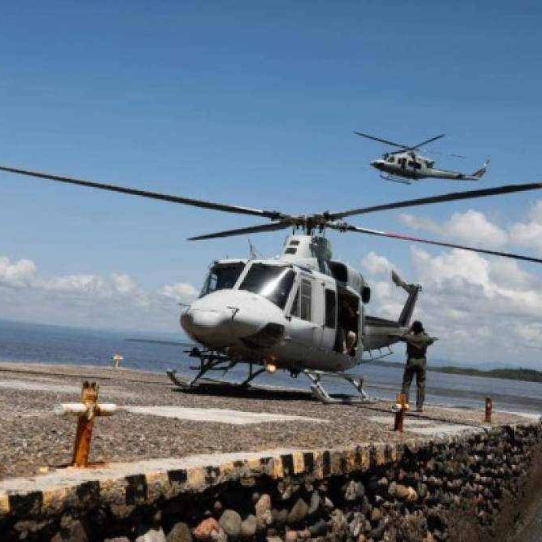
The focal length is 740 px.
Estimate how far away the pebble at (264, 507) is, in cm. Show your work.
Endpoints: (263, 493), (263, 518)
Physical size ~ 24.5 cm
Apparent size = 518 - 493 = 25 px
Depth = focal length * physical size / apparent size = 740 * 24.5 / 25 = 725.2 cm
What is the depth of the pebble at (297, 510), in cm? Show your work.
Endpoints: (305, 501), (289, 523)
Physical size ~ 28.7 cm
Apparent size = sqrt((305 - 289)**2 + (523 - 501)**2) = 27 px
Depth = focal length * physical size / apparent size = 740 * 28.7 / 27 = 786.6 cm
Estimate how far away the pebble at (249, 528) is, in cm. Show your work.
Endpoints: (250, 514), (248, 539)
Physical size ~ 24.1 cm
Apparent size = sqrt((250 - 248)**2 + (539 - 514)**2) = 25 px
Depth = focal length * physical size / apparent size = 740 * 24.1 / 25 = 713.4 cm
